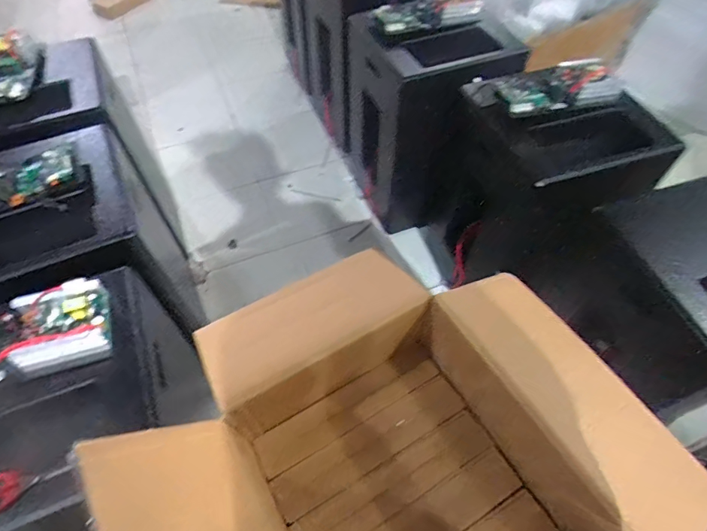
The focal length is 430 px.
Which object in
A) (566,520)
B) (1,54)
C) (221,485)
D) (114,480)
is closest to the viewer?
(114,480)

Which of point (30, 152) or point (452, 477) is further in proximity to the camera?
point (30, 152)

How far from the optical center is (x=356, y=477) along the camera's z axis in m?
0.750

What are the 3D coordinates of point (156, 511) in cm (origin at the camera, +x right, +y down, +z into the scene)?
(-21.7, 27.0, 47.9)

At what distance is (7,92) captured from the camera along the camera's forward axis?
1.087 metres

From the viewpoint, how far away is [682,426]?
4.467 ft

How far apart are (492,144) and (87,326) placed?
1.144 m

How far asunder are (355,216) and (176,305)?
93.7 cm

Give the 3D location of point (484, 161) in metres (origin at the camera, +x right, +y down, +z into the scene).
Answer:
(0.425, -0.337, 1.406)

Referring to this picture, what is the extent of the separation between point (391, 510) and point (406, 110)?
1.125 m

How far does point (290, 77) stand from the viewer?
2.363 metres

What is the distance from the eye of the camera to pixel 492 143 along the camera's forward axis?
51.67 inches

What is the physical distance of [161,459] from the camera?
52.6 cm

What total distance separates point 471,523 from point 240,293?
3.782ft

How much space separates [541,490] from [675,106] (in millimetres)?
2411

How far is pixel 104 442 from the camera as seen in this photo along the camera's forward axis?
1.603ft

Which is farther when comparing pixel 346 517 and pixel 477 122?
pixel 477 122

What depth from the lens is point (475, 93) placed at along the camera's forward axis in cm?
117.8

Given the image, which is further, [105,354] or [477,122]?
[477,122]

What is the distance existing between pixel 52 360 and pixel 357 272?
1.738ft

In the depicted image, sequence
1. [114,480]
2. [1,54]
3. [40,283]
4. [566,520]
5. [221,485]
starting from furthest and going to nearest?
1. [1,54]
2. [40,283]
3. [566,520]
4. [221,485]
5. [114,480]

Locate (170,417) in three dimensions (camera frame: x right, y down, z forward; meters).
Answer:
(-0.321, 0.266, 0.764)

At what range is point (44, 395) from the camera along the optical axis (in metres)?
0.712
